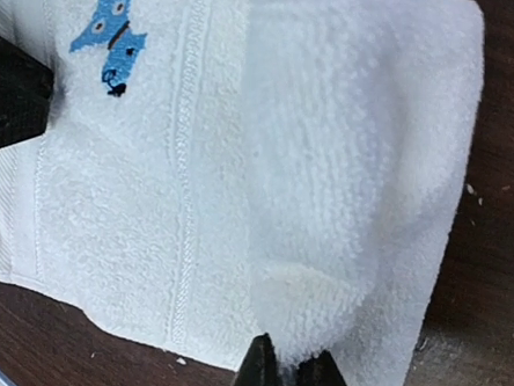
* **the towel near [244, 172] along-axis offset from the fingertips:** 2.9 cm.
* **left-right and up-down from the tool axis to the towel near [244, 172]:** Left: 1.2 cm, then up: 3.8 cm.
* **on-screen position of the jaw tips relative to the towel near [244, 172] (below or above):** Below.
